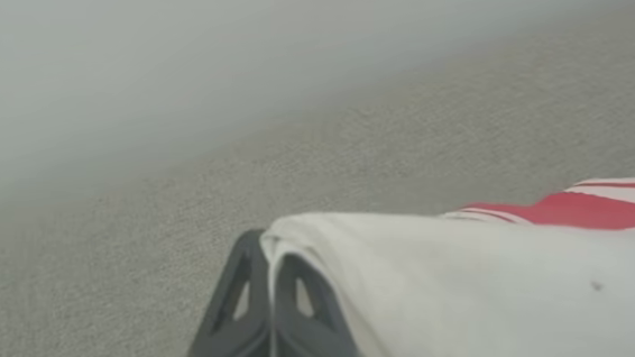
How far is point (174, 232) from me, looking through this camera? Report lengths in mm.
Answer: Estimated at 311 millimetres.
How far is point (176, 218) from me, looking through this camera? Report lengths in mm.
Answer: Estimated at 320 millimetres.
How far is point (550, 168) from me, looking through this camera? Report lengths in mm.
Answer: Estimated at 310 millimetres.
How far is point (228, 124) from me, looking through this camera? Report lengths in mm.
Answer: Estimated at 504 millimetres.
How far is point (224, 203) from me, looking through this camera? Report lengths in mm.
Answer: Estimated at 323 millimetres.
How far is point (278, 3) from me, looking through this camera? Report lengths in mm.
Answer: Estimated at 447 millimetres.
